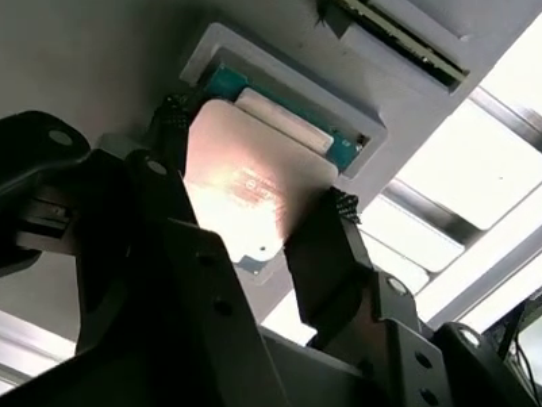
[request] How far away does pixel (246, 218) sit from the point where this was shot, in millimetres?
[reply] About 151 millimetres
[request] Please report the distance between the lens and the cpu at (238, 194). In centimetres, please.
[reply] About 14.7 centimetres
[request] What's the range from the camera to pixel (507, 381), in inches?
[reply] About 4.1 inches
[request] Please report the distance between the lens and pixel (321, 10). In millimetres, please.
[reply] About 144 millimetres
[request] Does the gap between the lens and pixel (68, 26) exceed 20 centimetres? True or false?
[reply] False
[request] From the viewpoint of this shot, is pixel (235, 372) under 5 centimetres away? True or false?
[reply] False
